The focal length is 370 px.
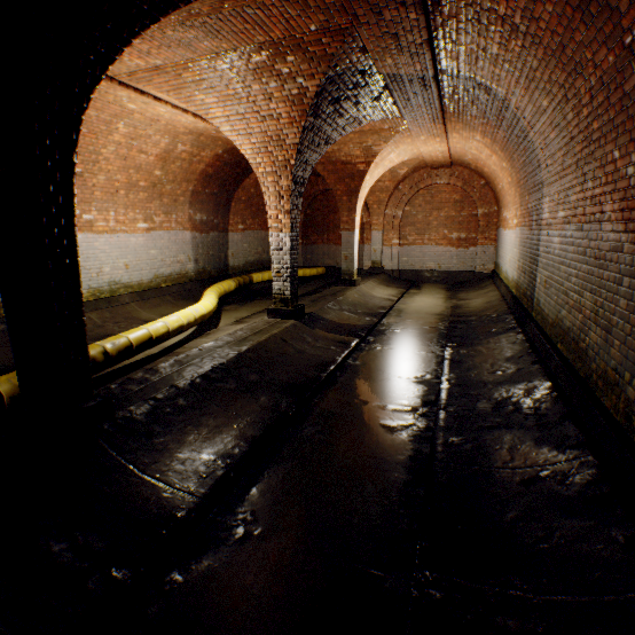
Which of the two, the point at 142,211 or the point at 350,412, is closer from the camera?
the point at 350,412

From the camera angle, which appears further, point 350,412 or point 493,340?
point 493,340

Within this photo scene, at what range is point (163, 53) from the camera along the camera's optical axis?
17.0 feet

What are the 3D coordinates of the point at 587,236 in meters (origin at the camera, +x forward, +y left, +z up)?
(4.13, -3.01, 0.91)

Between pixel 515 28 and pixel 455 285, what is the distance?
11.5 meters

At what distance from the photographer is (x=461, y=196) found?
15.3m

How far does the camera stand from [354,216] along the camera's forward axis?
464 inches

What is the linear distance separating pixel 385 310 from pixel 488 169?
584 cm

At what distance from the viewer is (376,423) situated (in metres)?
4.55

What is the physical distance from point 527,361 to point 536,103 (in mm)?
3589

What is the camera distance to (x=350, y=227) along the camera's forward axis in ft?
39.2

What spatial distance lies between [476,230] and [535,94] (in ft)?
36.6

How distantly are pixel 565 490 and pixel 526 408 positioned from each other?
146cm

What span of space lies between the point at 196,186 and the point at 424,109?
7.27 meters

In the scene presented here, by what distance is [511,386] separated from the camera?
4919 millimetres

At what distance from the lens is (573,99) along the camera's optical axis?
13.0 feet

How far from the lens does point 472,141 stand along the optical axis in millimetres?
9776

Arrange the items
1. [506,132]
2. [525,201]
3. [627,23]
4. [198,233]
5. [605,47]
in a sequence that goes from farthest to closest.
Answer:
1. [198,233]
2. [525,201]
3. [506,132]
4. [605,47]
5. [627,23]

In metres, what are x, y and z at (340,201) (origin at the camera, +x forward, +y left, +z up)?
(11.77, -0.75, 3.76)

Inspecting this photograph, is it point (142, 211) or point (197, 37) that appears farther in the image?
point (142, 211)

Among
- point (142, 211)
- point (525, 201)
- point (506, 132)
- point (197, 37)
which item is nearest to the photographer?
point (197, 37)

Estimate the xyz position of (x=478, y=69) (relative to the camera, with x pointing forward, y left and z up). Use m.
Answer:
(5.41, -2.39, 3.69)

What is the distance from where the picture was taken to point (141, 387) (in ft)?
14.5
